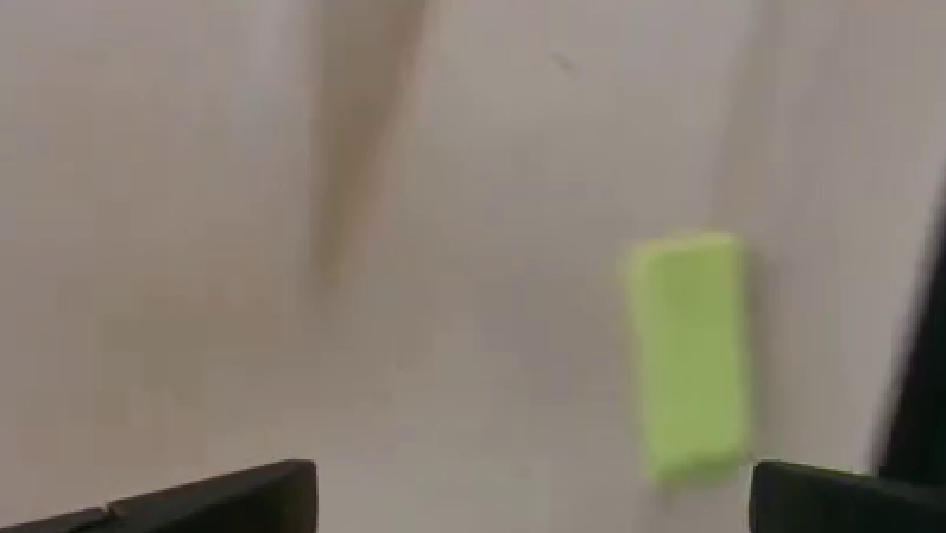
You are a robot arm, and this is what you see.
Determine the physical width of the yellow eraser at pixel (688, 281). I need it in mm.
Approx. 26 mm.
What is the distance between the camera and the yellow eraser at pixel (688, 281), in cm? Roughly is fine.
Approx. 16 cm.
